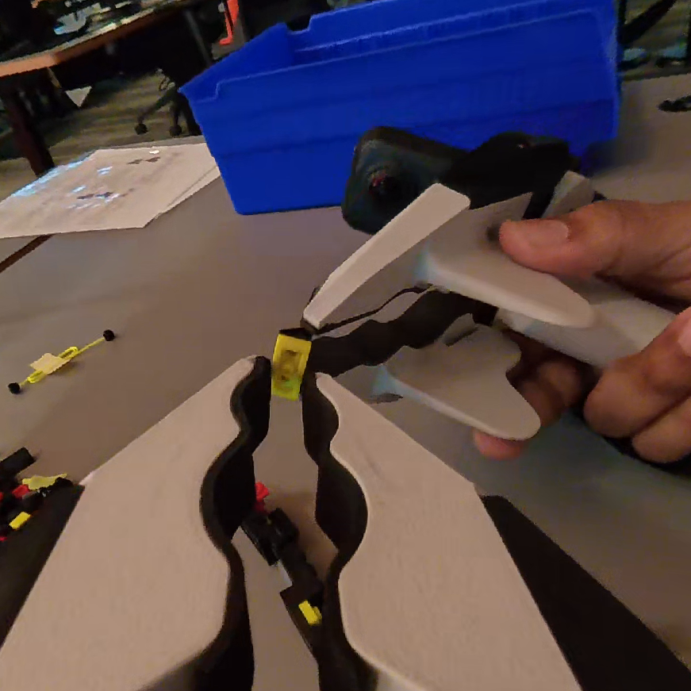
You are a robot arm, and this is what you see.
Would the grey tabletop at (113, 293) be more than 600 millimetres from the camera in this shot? No
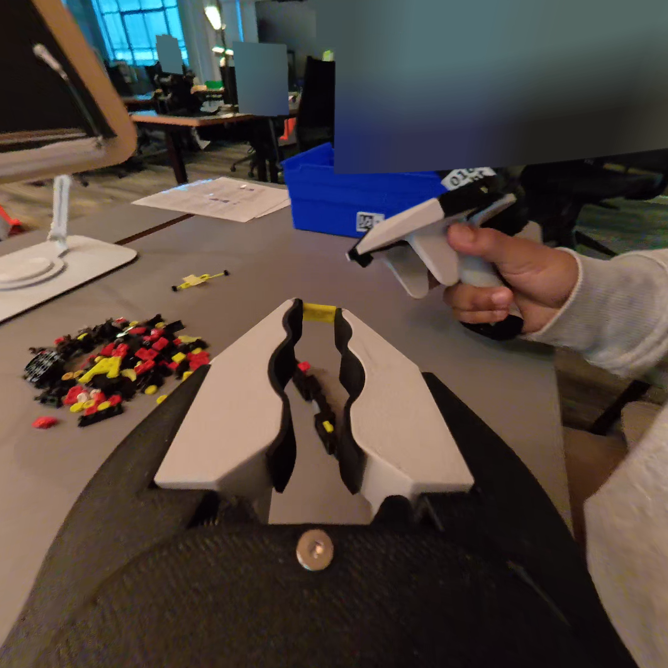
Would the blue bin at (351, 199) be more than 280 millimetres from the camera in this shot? Yes
